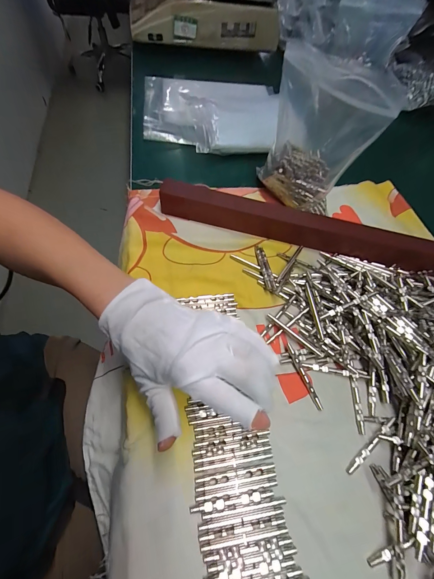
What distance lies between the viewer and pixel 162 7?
19.62 inches

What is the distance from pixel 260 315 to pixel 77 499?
0.329m

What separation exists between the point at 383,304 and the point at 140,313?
252 mm

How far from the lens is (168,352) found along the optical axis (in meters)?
0.191

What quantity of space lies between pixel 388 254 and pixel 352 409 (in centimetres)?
20.3

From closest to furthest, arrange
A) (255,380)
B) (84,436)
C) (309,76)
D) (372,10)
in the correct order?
(255,380)
(309,76)
(84,436)
(372,10)

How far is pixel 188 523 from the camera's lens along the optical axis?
19.9 cm

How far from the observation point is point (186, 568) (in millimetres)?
187

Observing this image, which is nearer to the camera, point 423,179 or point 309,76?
point 309,76

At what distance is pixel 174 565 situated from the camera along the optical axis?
18.8 cm

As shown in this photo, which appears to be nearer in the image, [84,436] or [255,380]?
[255,380]

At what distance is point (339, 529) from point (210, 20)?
830 mm

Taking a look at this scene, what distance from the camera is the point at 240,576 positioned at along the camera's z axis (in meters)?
0.186

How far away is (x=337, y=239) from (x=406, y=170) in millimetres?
490

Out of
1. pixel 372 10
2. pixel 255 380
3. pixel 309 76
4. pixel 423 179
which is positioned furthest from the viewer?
pixel 423 179

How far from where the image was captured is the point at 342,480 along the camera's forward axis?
0.730ft

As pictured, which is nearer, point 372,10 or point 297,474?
point 297,474

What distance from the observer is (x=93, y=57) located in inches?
73.72

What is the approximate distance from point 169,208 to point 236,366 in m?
0.239

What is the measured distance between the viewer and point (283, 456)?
226mm

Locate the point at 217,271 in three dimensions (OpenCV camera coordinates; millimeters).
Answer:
(1, -22, 312)

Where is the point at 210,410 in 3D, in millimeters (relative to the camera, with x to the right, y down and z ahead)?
(-7, 113, 237)

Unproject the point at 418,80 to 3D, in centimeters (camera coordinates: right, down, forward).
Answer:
(41.0, -42.6, 51.7)
